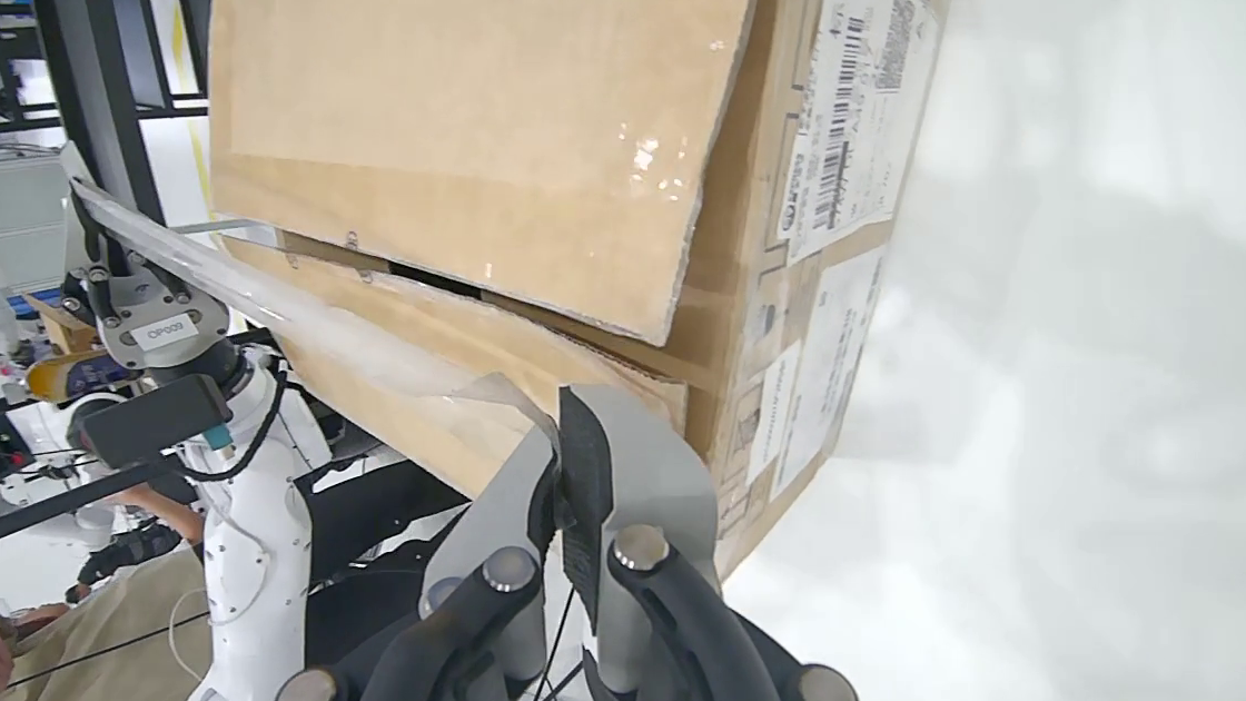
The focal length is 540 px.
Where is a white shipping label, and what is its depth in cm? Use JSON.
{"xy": [837, 333], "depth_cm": 22.2}
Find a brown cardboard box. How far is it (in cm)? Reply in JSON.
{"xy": [821, 108], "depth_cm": 13.6}
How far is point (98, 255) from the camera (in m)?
0.31
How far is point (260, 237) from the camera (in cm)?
28.4
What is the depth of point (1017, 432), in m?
0.24
